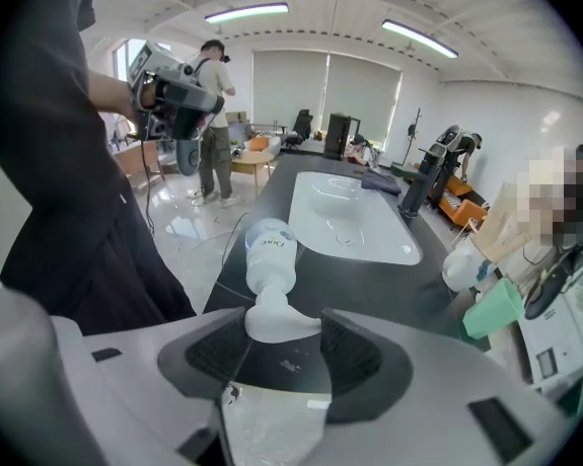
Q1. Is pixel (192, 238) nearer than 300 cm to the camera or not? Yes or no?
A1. yes

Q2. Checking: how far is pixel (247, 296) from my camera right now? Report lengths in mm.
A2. around 178 mm

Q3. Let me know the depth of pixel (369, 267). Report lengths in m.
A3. around 0.232 m

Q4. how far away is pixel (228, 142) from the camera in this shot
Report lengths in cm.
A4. around 127.0 cm

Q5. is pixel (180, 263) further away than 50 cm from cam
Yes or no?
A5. yes

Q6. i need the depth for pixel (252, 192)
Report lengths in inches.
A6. around 74.7 in

